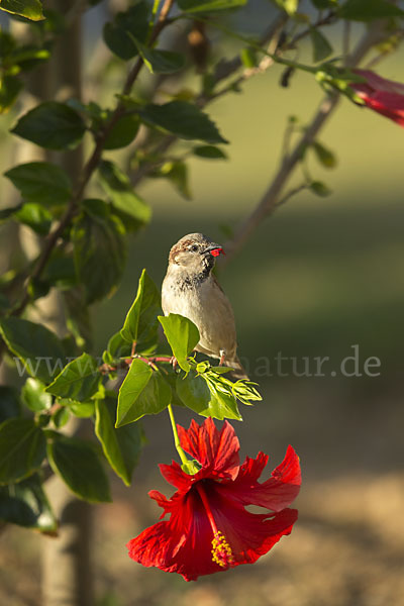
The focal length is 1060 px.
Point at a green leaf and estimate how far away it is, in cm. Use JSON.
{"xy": [98, 249], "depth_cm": 94.1}
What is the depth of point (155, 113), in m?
0.909
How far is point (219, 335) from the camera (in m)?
0.748
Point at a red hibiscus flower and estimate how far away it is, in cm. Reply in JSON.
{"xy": [218, 507], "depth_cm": 75.6}
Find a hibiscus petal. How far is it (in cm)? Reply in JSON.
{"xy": [178, 541], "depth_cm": 73.5}
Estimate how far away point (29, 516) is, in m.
0.965
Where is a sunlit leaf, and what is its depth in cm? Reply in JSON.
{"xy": [118, 439], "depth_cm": 84.3}
